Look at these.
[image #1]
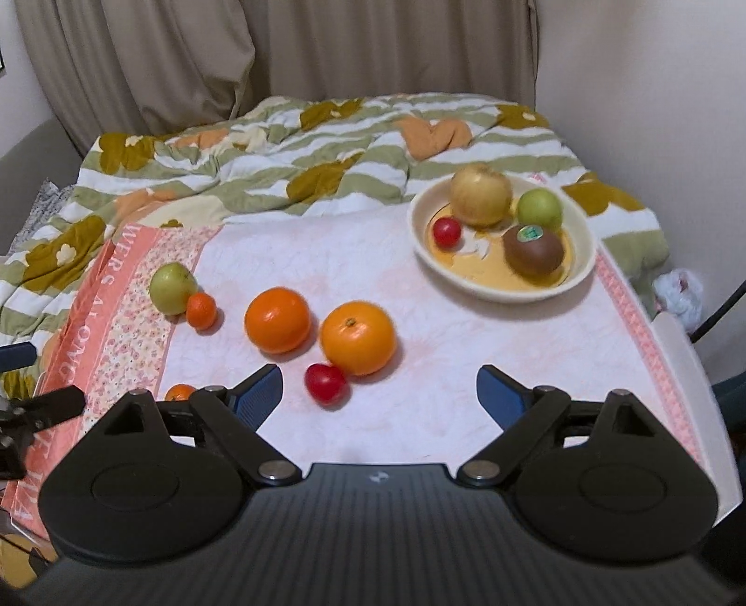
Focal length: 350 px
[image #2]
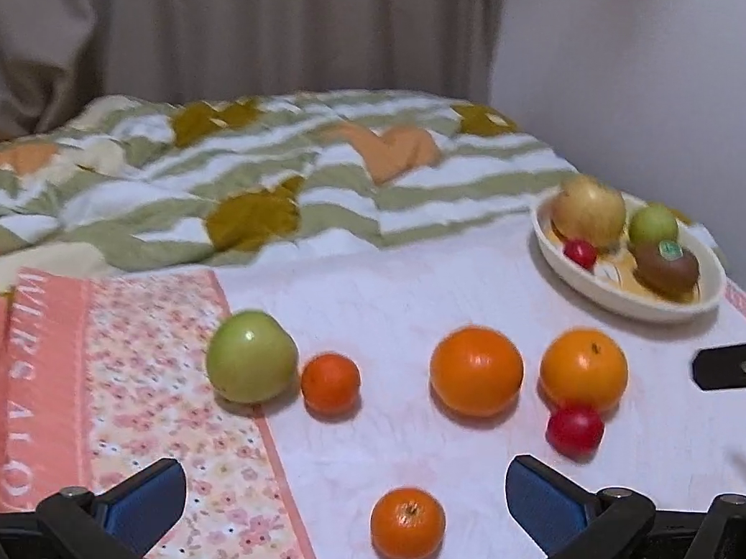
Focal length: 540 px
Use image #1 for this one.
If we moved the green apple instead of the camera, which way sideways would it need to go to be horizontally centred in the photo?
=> right
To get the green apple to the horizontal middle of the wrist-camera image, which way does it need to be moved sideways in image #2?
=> right
